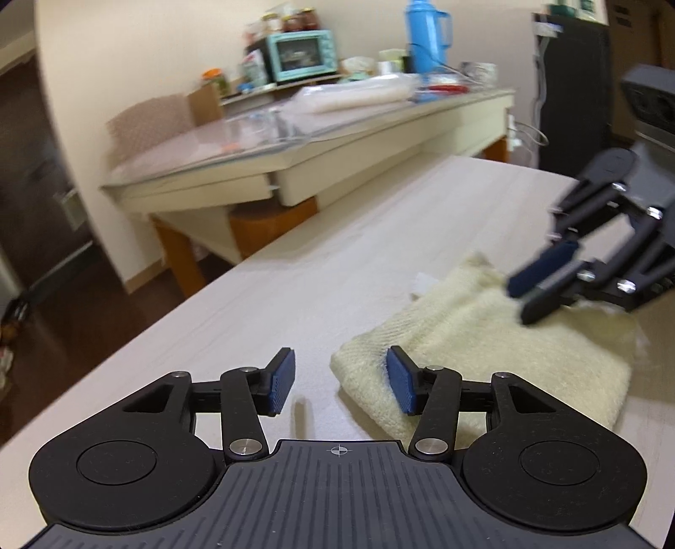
Find the real distance, not the image one, between the teal toaster oven at (302, 55) and the spot at (504, 316). Report lengths in cm.
185.4 centimeters
Say how far the blue thermos at (424, 36) is from the spot at (445, 406). Report lengths in cm.
116.2 centimeters
Is the teal toaster oven at (302, 55) or the blue thermos at (424, 36) the nearer one?
the blue thermos
Distance, the spot at (461, 86) to the spot at (474, 153) in cm?
17.7 centimeters
How far off is the spot at (302, 418) from whoever took this picture in cm?
15.5 centimeters
From this vantage point, how far off is the spot at (461, 86) in cm?
54.7 centimeters
Let me know the depth of the spot at (445, 406). Report lengths in cm.
8.4 centimeters
Let me know the depth of the spot at (474, 153). Report lengths in cm.
66.9 centimeters
